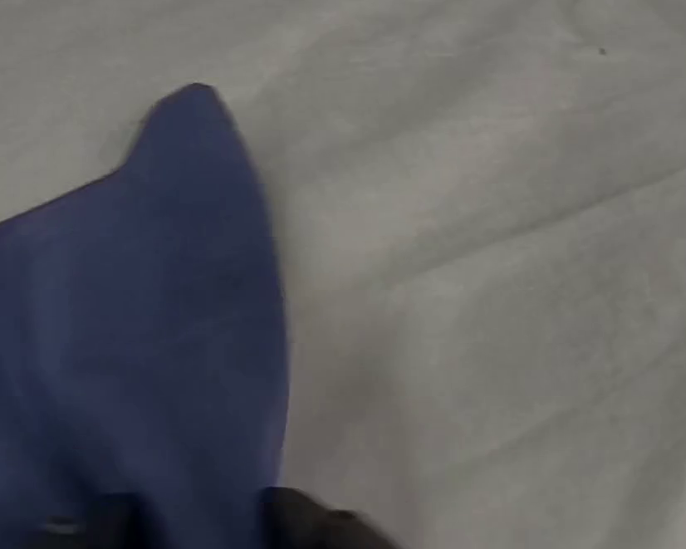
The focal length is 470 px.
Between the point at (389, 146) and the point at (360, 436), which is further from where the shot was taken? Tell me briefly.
The point at (389, 146), I'd say.
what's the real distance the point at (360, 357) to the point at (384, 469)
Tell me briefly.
Close to 3.3 centimetres.
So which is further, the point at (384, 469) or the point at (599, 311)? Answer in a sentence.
The point at (599, 311) sits farther back.
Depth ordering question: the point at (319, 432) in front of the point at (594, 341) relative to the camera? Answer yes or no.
Yes.
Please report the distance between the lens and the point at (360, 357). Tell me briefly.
Estimated at 13.6 centimetres.
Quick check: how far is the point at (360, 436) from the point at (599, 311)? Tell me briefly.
Close to 9.5 centimetres.
